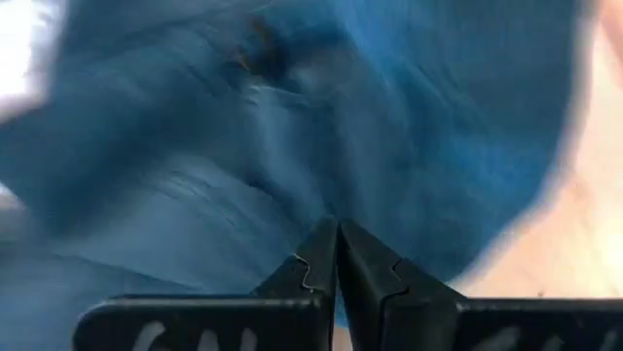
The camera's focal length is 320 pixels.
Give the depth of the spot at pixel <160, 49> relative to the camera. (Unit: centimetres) 16.9 centimetres
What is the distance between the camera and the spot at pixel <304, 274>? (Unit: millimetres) 66 millimetres
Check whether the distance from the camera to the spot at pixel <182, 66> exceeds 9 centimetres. yes
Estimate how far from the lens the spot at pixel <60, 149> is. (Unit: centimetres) 15.2 centimetres
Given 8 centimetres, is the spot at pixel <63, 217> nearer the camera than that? no
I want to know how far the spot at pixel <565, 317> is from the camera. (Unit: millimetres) 35 millimetres
